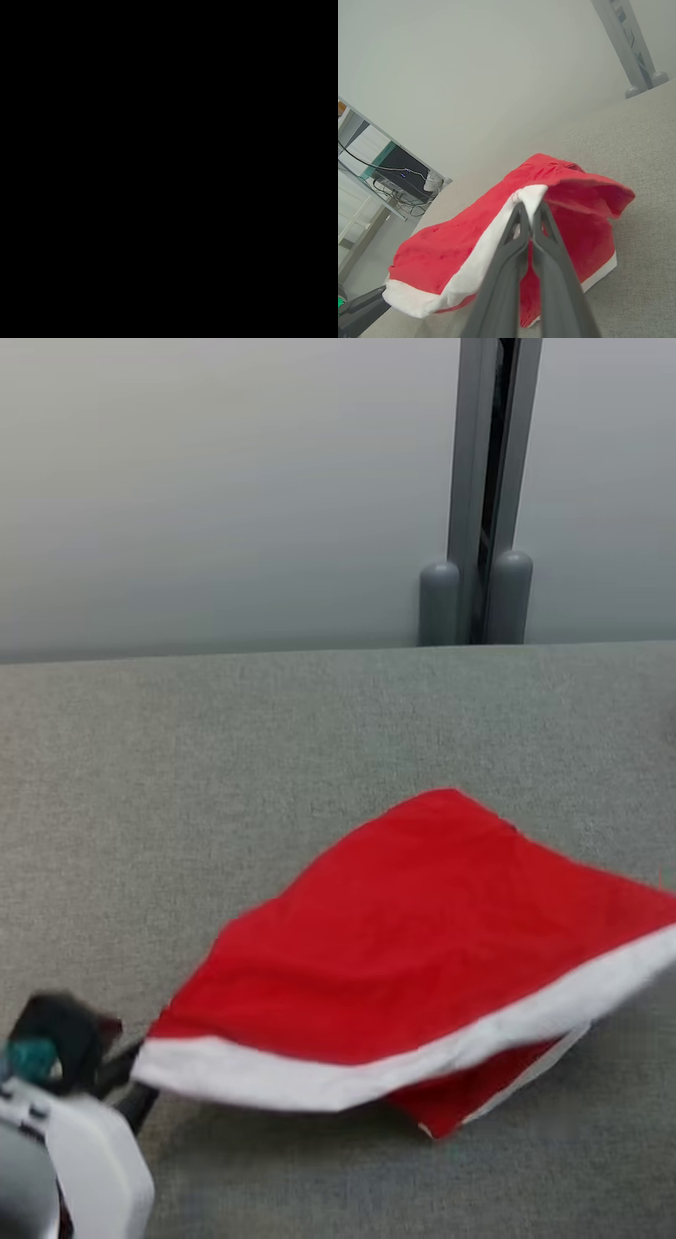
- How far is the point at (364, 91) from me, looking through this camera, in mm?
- 965 mm
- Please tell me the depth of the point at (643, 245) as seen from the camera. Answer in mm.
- 197 mm
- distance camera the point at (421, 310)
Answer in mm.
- 203 mm
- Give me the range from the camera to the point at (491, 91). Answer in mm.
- 795 mm
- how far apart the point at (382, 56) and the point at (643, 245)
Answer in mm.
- 965 mm
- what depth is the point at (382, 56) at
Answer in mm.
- 847 mm
